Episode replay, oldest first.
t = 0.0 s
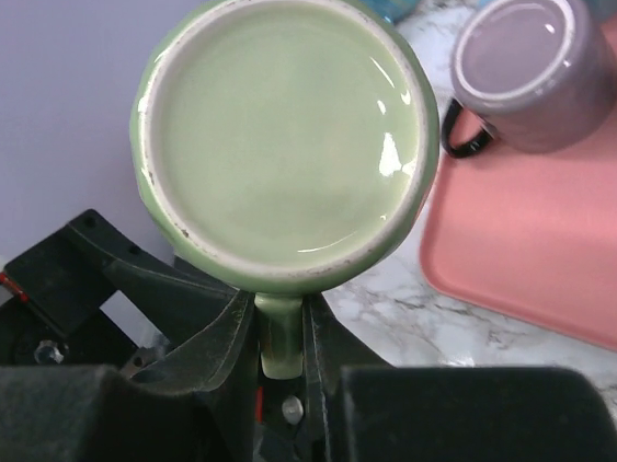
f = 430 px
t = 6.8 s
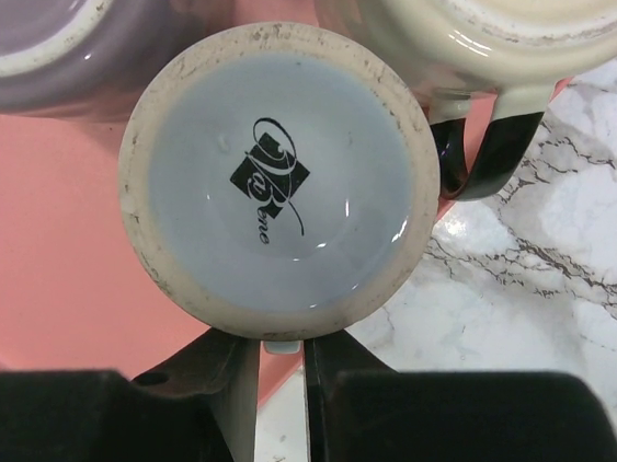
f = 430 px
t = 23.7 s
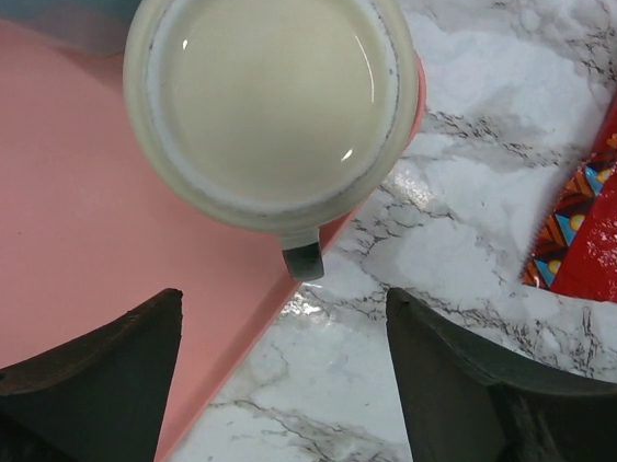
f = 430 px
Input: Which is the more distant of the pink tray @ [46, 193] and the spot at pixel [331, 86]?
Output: the pink tray @ [46, 193]
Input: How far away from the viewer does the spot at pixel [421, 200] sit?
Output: around 8.8 inches
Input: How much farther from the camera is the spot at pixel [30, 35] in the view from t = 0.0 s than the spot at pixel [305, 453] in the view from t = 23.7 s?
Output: 10.7 inches
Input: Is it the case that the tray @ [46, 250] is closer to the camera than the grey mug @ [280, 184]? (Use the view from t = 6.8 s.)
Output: no
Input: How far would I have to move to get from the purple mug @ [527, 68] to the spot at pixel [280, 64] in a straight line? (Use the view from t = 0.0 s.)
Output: around 8.6 inches
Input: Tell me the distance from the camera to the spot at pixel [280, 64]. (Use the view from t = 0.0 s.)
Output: around 4.0 inches
